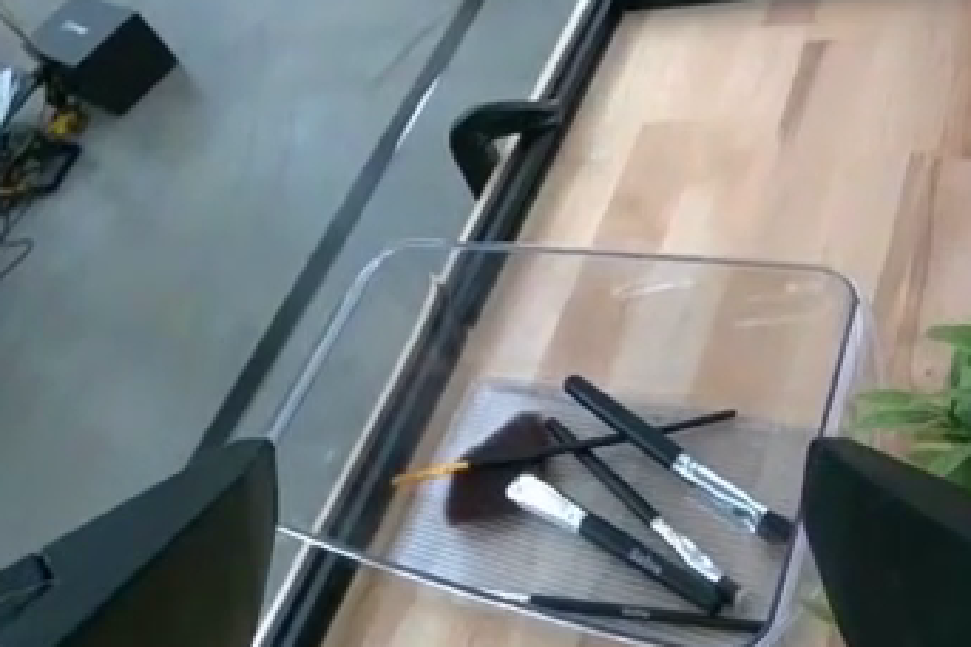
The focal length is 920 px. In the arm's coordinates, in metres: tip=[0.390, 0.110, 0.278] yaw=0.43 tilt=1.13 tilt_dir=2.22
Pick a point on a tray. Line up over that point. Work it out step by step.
Tray: at (481, 333)
Going straight down, the gripper lands: below the picture
Error right in the picture ~ -0.130 m
Error up in the picture ~ 0.293 m
Picture right, in the arm's axes = (cos(yaw), sin(yaw)) = (cos(0.43), sin(0.43)) = (0.909, 0.417)
Picture up, in the arm's axes = (-sin(yaw), cos(yaw)) = (-0.417, 0.909)
Move = error right * picture right + error up * picture up = -0.130 * (0.909, 0.417) + 0.293 * (-0.417, 0.909) = (-0.240, 0.212) m
Target = tip + move = (0.390, 0.110) + (-0.240, 0.212) = (0.150, 0.322) m
Distance to move = sqrt((-0.240)**2 + 0.212**2) = 0.320 m
Lined up to begin with (within 0.02 m)? 0.320 >= 0.02, so no
